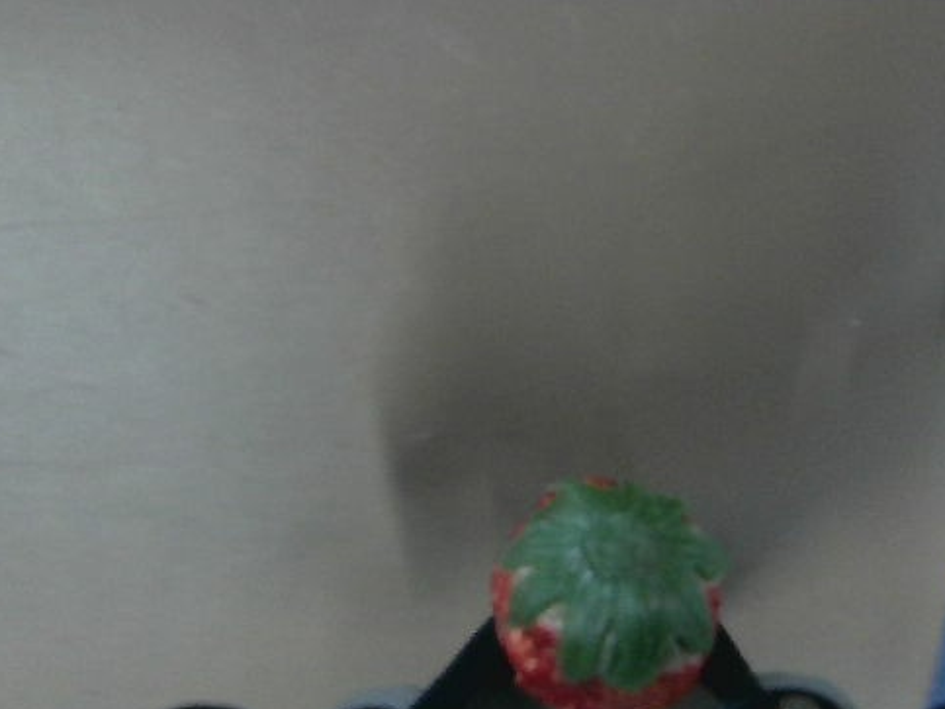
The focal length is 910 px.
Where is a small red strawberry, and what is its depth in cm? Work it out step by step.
Location: (605, 580)
Opposite edges: (491, 582), (716, 622)
Apparent size = sqrt((716 - 491)^2 + (622 - 582)^2) = 229 px
Physical size: about 3.2 cm
Depth = focal length * physical size / apparent size = 910 * 3.2 / 229 = 12.7 cm
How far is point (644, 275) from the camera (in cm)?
14.5
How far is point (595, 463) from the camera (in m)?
0.158
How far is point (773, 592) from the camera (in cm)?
17.3
